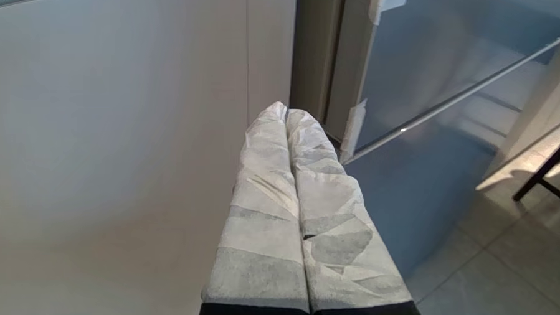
Question: what's the real distance the spot at pixel (180, 139) to the spot at pixel (481, 16)
Report lengths in cm. Just the number.
Answer: 44

Question: camera to the spot at pixel (499, 160) distance pls
Report lengths in cm. Just the number.
Answer: 154

Question: Is the spot at pixel (263, 59) more distant from the camera than 20 cm?
Answer: Yes.

Question: Farther one, the spot at pixel (237, 1) or the spot at pixel (481, 16)?
Answer: spot at pixel (481, 16)

Question: Seen from the camera, which is farther off, the spot at pixel (502, 134) or the spot at pixel (180, 139)?
Answer: spot at pixel (502, 134)

Question: Please report the distance between the lens and the spot at pixel (402, 154). Report lengths in cm. Just the number.
Answer: 69

